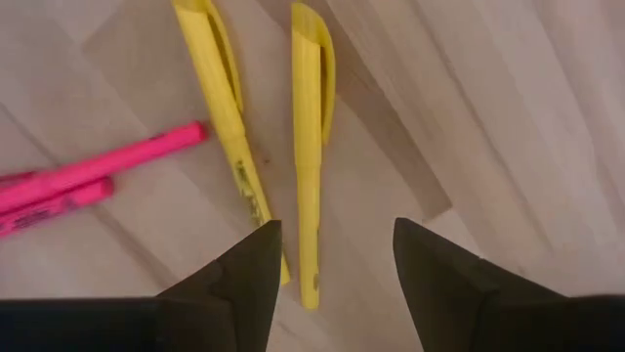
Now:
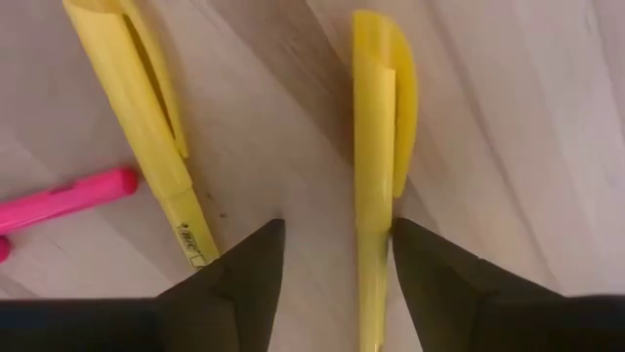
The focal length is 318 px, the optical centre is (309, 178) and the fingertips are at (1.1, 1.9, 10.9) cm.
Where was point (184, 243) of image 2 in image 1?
[238, 176]
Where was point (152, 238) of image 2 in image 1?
[214, 178]
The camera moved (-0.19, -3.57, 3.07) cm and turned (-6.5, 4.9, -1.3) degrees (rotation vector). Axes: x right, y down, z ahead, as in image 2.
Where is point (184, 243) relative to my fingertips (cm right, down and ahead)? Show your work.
Same point in image 1: (238, 176)
Lens distortion: small
Without the rotation = (238, 176) rotated by (6.5, -4.9, 1.3) degrees = (209, 137)
Parallax in y = 137 − 243 = -106 px
Pixels from centre = 137 − 178 = -41 px
Depth = (focal length × move down − pixels from centre × move ahead) ÷ parallax = (318 × (-3.57) − (-41) × 3.07) ÷ (-106) = (-1135.26 − (-125.87)) ÷ (-106) = -1009.39 ÷ (-106) = 9.5 cm
Right of the camera = (x − centre x) × depth ÷ focal length = (184 − 309) × 9.5 ÷ 318 = -3.7 cm
Down from the camera = (y − centre y) × depth ÷ focal length = (243 − 178) × 9.5 ÷ 318 = 1.9 cm
Offset = (right, down, depth) − fingertips = (-3.7, 1.9, 9.5) − (1.1, 1.9, 10.9) = (-4.8, 0.0, -1.4) cm
Would the fingertips close on that exact spot? maybe
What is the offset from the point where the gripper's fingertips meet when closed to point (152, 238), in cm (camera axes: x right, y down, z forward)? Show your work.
Same point in image 1: (214, 178)
Lens distortion: small
Without the rotation = (214, 178) rotated by (6.5, -4.9, 1.3) degrees = (183, 139)
Parallax in y = 139 − 238 = -99 px
Pixels from centre = 139 − 178 = -39 px
Depth = (focal length × move down − pixels from centre × move ahead) ÷ parallax = (318 × (-3.57) − (-39) × 3.07) ÷ (-99) = (-1135.26 − (-119.73)) ÷ (-99) = -1015.53 ÷ (-99) = 10.3 cm
Right of the camera = (x − centre x) × depth ÷ focal length = (152 − 309) × 10.3 ÷ 318 = -5.1 cm
Down from the camera = (y − centre y) × depth ÷ focal length = (238 − 178) × 10.3 ÷ 318 = 1.9 cm
Offset = (right, down, depth) − fingertips = (-5.1, 1.9, 10.3) − (1.1, 1.9, 10.9) = (-6.2, 0.0, -0.6) cm
Would the fingertips close on that exact spot? no
